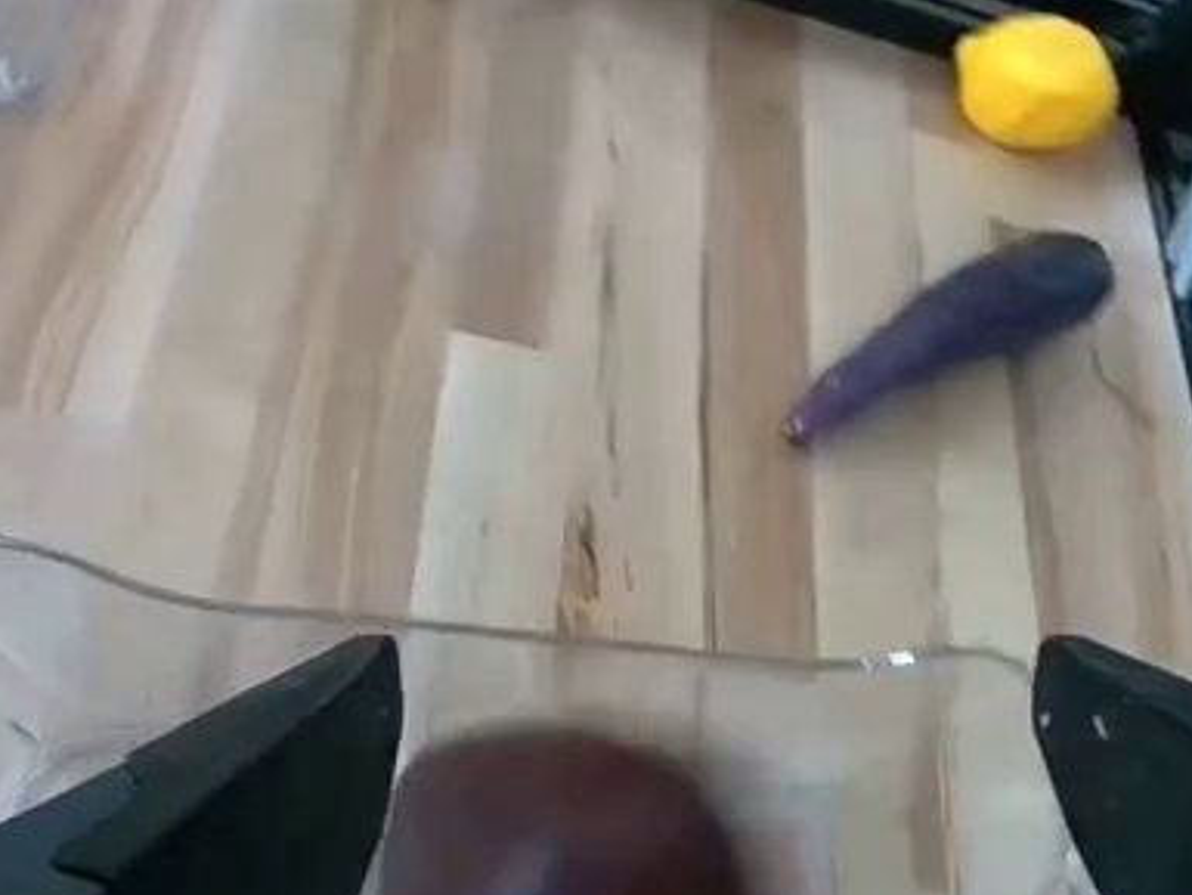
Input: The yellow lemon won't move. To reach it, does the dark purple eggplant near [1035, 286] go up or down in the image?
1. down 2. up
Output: 2
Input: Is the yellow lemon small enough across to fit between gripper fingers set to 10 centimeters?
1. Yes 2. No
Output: 1
